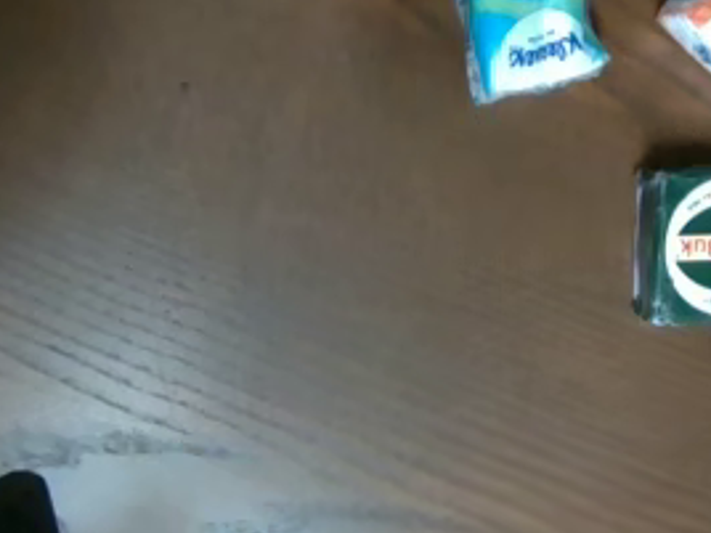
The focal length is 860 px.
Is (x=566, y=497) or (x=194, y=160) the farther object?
(x=566, y=497)

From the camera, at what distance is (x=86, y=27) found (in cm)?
32.8

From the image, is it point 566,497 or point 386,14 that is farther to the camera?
point 566,497

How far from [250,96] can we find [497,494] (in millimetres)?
189

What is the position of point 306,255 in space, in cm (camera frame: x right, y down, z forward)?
(-1.8, -0.4, 34.3)

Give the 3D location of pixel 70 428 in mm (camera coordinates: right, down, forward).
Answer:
(-106, 61, 346)

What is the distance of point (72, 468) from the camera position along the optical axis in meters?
0.35

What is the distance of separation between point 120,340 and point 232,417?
5.2 centimetres

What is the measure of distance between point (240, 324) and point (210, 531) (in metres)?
0.08

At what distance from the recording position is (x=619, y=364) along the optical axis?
0.35m

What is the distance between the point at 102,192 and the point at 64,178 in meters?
0.01

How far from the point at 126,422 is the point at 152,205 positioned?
8.4 cm

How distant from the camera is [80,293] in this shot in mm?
340

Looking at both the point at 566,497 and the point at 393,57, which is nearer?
the point at 393,57

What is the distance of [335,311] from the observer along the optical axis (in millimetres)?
346

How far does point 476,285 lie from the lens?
34.8 cm

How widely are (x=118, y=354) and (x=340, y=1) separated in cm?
15.9

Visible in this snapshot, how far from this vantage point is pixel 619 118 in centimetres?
34.3

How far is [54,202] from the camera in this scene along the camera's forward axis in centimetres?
33.5

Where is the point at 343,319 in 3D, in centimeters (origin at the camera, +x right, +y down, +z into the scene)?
(-0.4, 2.1, 34.7)

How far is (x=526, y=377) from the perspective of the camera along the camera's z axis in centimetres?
35.4
